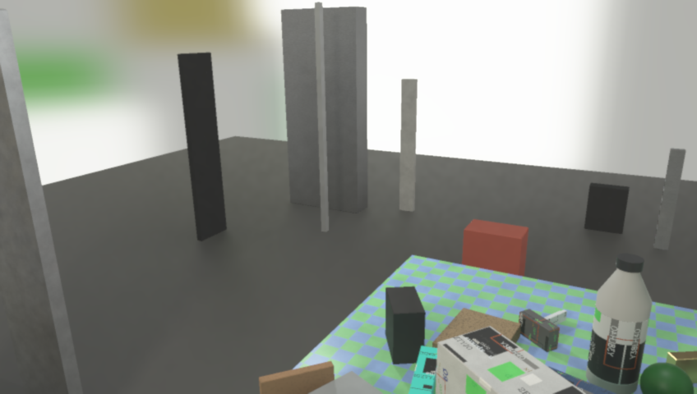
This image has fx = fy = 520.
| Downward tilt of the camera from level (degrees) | 17 |
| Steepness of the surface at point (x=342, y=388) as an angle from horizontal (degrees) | 0 |
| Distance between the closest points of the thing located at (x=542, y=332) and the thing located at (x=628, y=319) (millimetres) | 53 |
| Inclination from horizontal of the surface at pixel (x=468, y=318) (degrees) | 0 |
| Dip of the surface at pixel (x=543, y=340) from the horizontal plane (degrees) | 90 |
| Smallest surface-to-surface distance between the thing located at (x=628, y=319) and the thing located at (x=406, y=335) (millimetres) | 216 |
